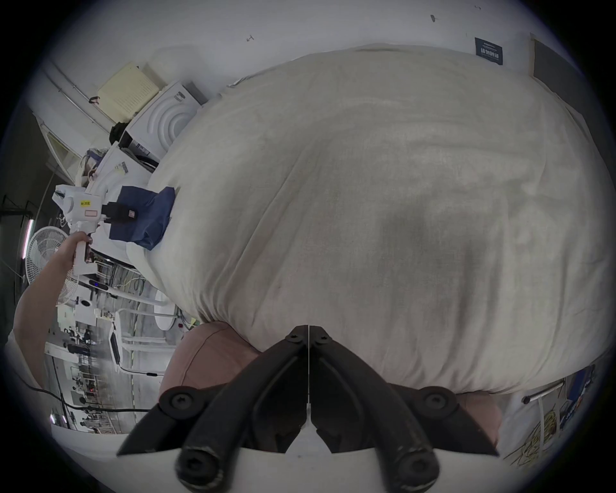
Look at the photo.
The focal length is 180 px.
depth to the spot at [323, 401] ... 70mm
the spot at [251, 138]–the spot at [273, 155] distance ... 119mm
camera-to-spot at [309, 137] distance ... 268mm
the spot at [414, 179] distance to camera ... 181mm
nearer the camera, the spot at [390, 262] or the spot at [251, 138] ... The spot at [390, 262]
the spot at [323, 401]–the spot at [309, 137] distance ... 326mm
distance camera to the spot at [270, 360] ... 70mm
